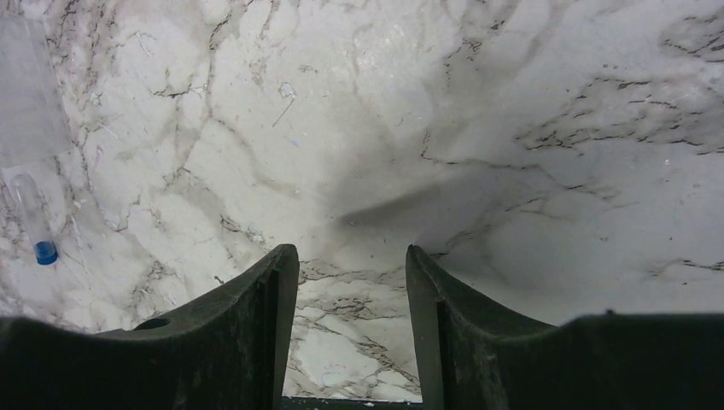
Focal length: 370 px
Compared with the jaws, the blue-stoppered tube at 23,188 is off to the left.
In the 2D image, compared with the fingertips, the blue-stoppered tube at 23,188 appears higher.
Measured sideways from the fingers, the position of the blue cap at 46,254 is 26 cm left.
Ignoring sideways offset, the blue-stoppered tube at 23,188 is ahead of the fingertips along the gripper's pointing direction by 12 cm.
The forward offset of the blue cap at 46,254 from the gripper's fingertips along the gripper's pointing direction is 9 cm.
